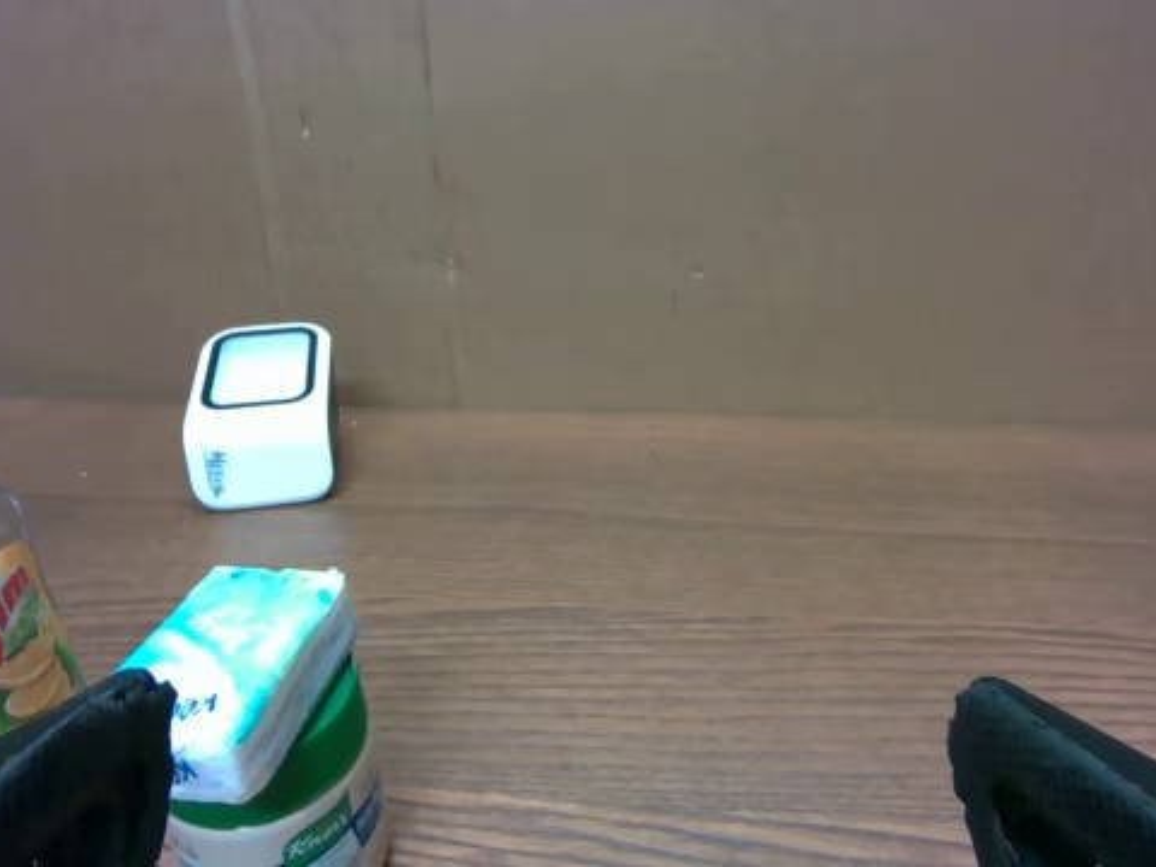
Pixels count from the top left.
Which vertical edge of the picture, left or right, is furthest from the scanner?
right
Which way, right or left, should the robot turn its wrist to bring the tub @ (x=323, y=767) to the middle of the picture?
left
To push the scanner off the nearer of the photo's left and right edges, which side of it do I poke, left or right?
right
